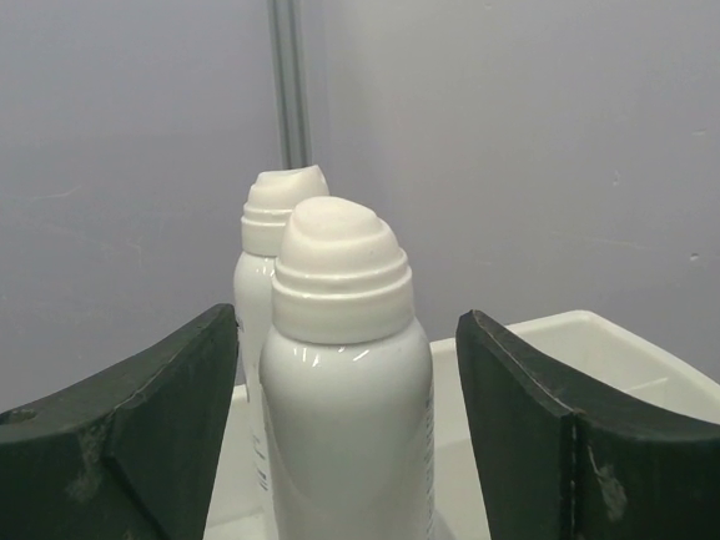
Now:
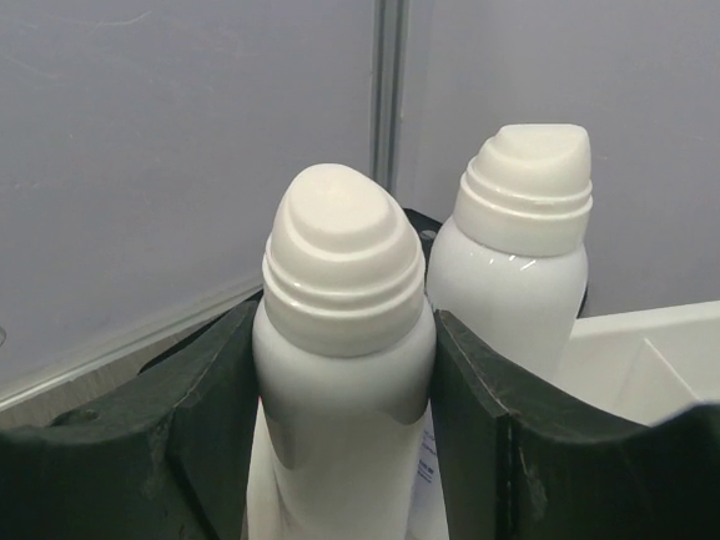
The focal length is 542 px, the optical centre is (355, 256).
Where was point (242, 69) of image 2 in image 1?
[169, 229]
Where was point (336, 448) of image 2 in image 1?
moved
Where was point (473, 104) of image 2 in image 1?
hidden
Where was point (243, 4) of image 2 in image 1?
[167, 175]
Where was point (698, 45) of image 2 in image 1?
[532, 162]
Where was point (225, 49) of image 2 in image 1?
[152, 213]
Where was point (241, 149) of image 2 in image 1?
[172, 300]
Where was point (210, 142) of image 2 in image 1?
[141, 296]
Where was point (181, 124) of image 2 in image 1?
[113, 280]
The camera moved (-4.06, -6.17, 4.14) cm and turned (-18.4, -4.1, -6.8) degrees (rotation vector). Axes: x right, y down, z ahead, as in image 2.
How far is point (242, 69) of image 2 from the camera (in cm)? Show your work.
In image 1: (169, 229)
Lens distortion: small
Without the rotation = (169, 229) rotated by (18.4, 4.1, 6.8) degrees = (215, 27)
Shift in y = 27 − 69 = -42 px
Pixels from centre = 27 − 256 = -229 px
Depth = (focal length × move down − pixels from centre × move ahead) ÷ shift = (542 × (-6.17) − (-229) × 4.14) ÷ (-42) = (-3344.14 − (-948.06)) ÷ (-42) = -2396.08 ÷ (-42) = 57.0 cm
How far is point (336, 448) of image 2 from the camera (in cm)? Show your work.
In image 1: it moved, so can't triangulate
Estimated depth ≈ 12.1 cm
